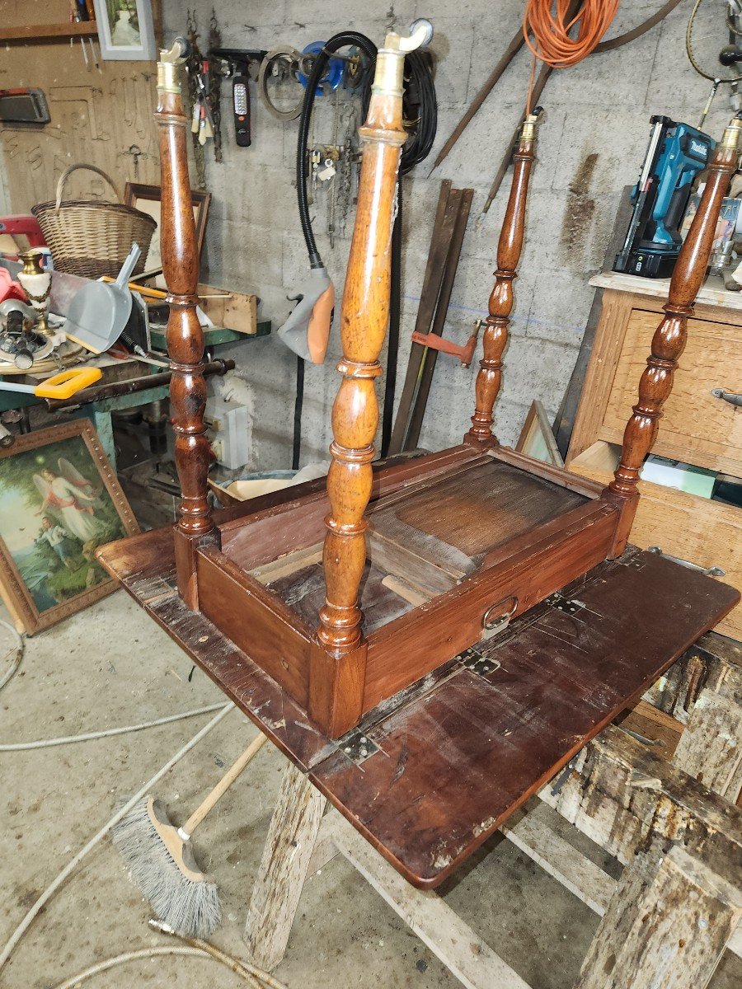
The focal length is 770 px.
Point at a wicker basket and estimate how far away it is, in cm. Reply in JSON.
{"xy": [93, 232], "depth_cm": 218.1}
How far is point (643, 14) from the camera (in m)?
1.744
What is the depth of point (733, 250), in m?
1.617
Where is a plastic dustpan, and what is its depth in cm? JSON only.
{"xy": [100, 310], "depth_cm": 209.2}
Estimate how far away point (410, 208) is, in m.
2.217
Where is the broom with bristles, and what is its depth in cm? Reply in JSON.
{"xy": [175, 859], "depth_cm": 153.3}
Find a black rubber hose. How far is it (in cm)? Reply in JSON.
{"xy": [306, 119], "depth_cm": 217.6}
